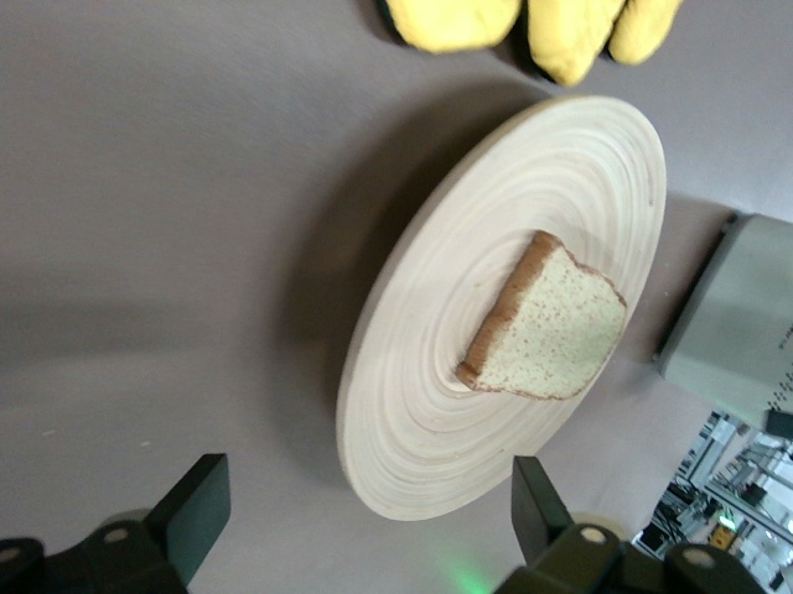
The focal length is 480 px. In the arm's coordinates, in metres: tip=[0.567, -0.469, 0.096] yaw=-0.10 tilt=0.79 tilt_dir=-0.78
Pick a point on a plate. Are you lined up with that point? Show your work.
Plate: pixel (574, 167)
Going straight down, the gripper lands at: (247, 344)
Error right in the picture ≈ 0.212 m
Error up in the picture ≈ 0.052 m
Picture right, in the arm's axes = (cos(yaw), sin(yaw)) = (cos(-0.10), sin(-0.10)) = (0.995, -0.100)
Picture up, in the arm's axes = (-sin(yaw), cos(yaw)) = (0.100, 0.995)
Move = error right · picture right + error up · picture up = 0.212 · (0.995, -0.100) + 0.052 · (0.100, 0.995) = (0.216, 0.031) m
Goal = tip + move = (0.567, -0.469) + (0.216, 0.031) = (0.783, -0.438) m
Distance to move = √(0.216² + 0.031²) = 0.218 m
Lined up (within 0.02 m)? 0.218 ≥ 0.02, so no
